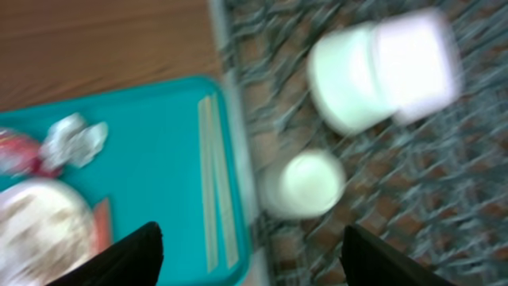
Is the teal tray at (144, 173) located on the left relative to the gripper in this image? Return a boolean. True
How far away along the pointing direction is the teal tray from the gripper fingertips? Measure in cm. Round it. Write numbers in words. Twenty-five centimetres.
